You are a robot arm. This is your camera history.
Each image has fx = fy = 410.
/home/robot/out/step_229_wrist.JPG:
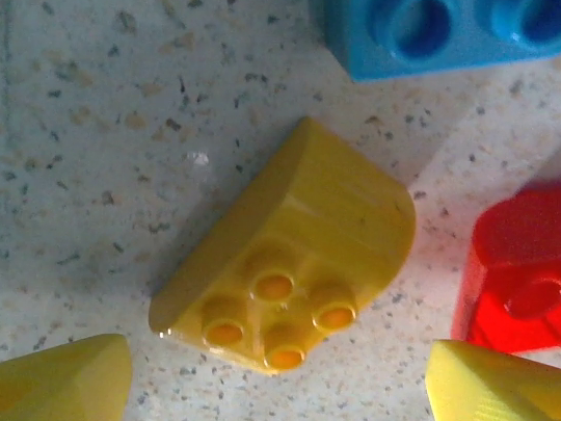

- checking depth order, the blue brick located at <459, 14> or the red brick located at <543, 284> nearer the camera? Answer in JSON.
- {"result": "blue brick"}
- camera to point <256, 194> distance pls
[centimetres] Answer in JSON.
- {"result_cm": 8.2}
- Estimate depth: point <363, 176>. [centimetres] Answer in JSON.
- {"result_cm": 8.2}
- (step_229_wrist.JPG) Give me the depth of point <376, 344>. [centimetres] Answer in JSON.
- {"result_cm": 12.7}
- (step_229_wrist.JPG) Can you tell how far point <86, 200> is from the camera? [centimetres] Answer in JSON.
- {"result_cm": 8.7}
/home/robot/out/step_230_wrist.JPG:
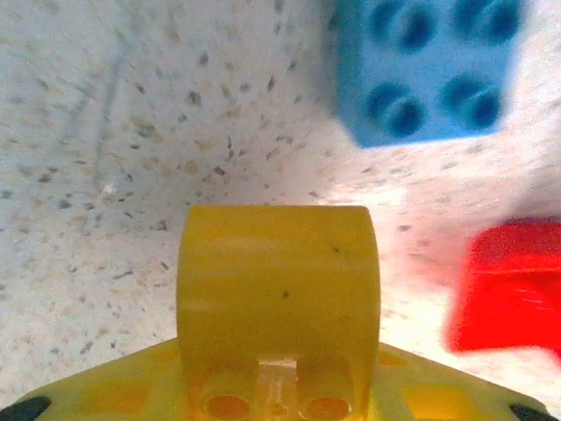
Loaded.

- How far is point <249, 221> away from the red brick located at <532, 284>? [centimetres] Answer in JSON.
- {"result_cm": 8.6}
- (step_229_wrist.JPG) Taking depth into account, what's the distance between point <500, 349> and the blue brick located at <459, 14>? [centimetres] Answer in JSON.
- {"result_cm": 7.6}
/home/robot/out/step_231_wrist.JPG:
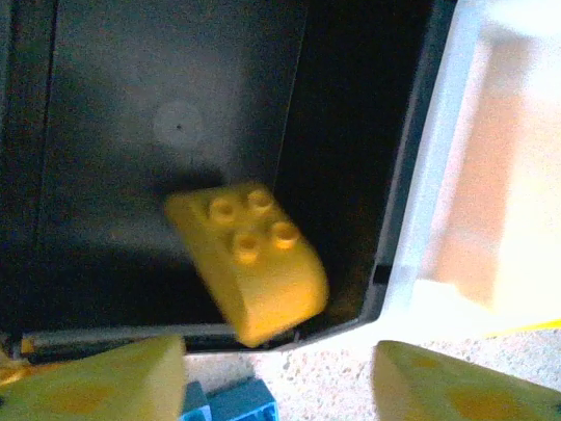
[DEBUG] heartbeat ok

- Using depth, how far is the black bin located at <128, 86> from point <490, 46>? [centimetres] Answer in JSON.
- {"result_cm": 19.3}
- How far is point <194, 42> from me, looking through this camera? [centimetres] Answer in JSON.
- {"result_cm": 16.5}
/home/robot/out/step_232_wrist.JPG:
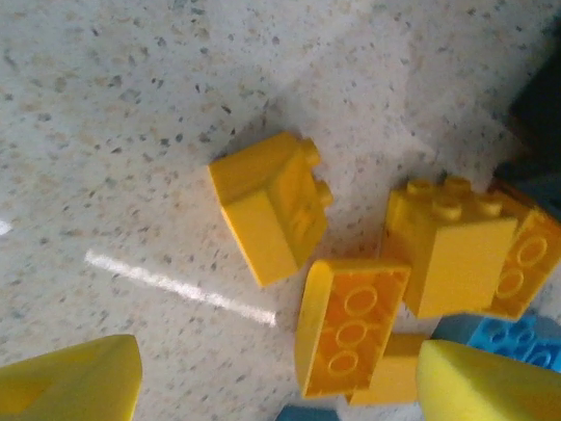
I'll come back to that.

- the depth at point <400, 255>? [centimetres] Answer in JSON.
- {"result_cm": 15.3}
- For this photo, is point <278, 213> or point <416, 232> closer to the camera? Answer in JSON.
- {"result": "point <278, 213>"}
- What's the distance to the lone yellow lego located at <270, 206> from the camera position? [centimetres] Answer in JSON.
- {"result_cm": 10.9}
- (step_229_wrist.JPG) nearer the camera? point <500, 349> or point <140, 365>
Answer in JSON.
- {"result": "point <500, 349>"}
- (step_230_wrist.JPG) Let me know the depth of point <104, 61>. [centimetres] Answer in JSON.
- {"result_cm": 8.8}
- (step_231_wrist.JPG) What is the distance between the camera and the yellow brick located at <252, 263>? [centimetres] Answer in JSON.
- {"result_cm": 13.7}
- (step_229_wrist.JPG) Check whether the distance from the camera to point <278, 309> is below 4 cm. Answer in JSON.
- {"result": false}
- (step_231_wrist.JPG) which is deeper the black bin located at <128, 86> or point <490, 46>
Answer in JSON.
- {"result": "point <490, 46>"}
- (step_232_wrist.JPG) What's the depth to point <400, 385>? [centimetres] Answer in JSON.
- {"result_cm": 19.0}
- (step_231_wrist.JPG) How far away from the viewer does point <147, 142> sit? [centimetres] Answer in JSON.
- {"result_cm": 16.6}
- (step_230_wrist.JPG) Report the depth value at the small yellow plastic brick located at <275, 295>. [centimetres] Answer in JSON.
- {"result_cm": 6.3}
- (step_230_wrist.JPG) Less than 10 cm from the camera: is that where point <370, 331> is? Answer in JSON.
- {"result": true}
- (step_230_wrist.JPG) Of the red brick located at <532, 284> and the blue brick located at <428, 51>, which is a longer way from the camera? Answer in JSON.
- {"result": "red brick"}
